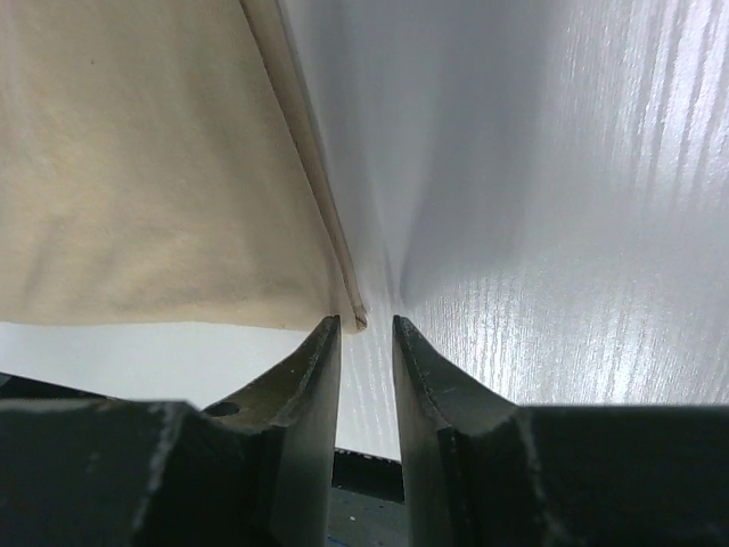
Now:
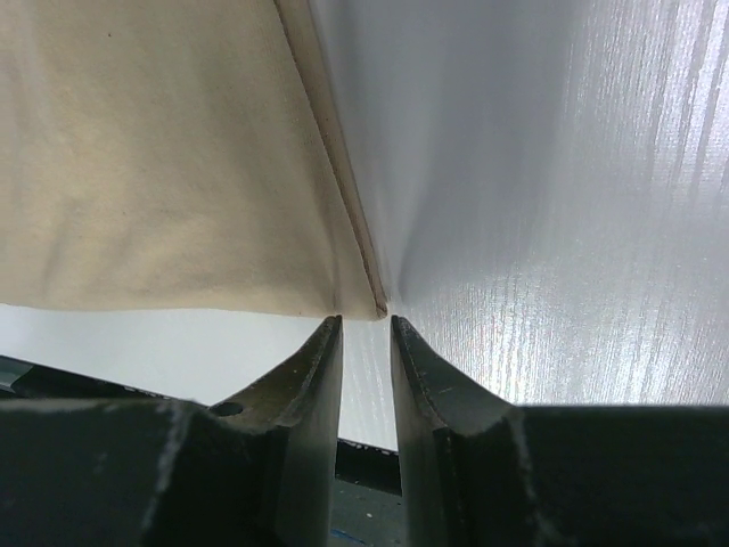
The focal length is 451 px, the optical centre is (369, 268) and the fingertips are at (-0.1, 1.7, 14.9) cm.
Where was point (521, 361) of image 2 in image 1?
[505, 365]
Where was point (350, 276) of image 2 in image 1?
[332, 290]
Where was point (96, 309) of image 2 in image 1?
[78, 323]
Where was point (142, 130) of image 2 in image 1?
[125, 152]
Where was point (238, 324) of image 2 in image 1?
[222, 337]
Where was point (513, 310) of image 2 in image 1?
[500, 314]
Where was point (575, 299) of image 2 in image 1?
[558, 301]
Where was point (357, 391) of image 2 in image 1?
[341, 398]
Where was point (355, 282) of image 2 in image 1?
[337, 296]
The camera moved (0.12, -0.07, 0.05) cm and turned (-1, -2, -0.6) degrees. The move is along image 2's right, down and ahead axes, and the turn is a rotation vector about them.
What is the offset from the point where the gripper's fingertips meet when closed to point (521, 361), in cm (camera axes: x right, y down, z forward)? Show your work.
Match in image 1: (505, 365)
Lens distortion: small
Without the rotation = (505, 365) rotated by (1, 2, 0.6) degrees = (521, 359)
Disparity in y = 359 - 361 = -2 px, too small to triangulate
Depth ≈ 15.1 cm
Right of the camera = (x - centre x) * depth / focal length = (521 - 369) * 15.1 / 451 = 5.1 cm
Down from the camera = (y - centre y) * depth / focal length = (361 - 268) * 15.1 / 451 = 3.1 cm
Offset = (right, down, depth) - fingertips = (5.1, 3.1, 15.1) - (-0.1, 1.7, 14.9) = (5.2, 1.4, 0.2) cm
If I closed now, would that point be between the fingertips? no
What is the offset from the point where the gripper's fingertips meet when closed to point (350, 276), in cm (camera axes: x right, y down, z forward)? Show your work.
Match in image 1: (332, 290)
Lens distortion: small
Without the rotation = (332, 290) rotated by (1, 2, 0.6) degrees = (348, 282)
Disparity in y = 282 - 276 = 6 px, too small to triangulate
Depth ≈ 15.0 cm
Right of the camera = (x - centre x) * depth / focal length = (350 - 369) * 15.0 / 451 = -0.6 cm
Down from the camera = (y - centre y) * depth / focal length = (276 - 268) * 15.0 / 451 = 0.3 cm
Offset = (right, down, depth) - fingertips = (-0.6, 0.3, 15.0) - (-0.1, 1.7, 14.9) = (-0.5, -1.4, 0.1) cm
If I closed now, would that point be between the fingertips? maybe
